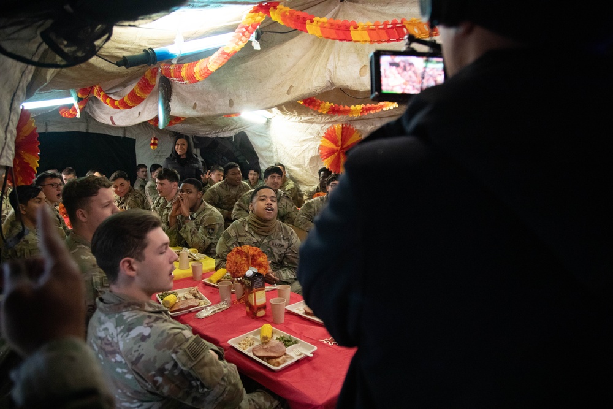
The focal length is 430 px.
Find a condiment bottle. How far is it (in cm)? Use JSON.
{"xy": [255, 293], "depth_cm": 164.5}
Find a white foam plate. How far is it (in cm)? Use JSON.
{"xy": [274, 336], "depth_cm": 150.4}
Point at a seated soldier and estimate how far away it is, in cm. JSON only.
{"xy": [84, 224], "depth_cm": 182.2}
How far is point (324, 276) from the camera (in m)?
0.70
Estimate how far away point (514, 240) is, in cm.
63.2
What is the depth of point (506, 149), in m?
0.62
